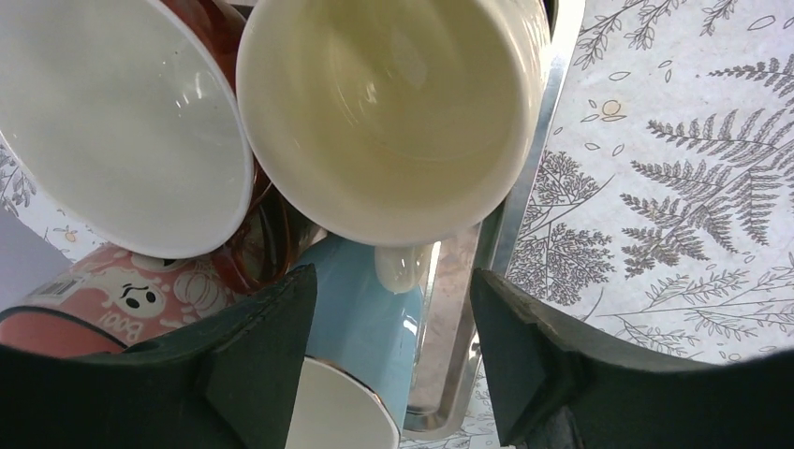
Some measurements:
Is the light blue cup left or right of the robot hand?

left

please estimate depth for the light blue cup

roughly 14.5 cm

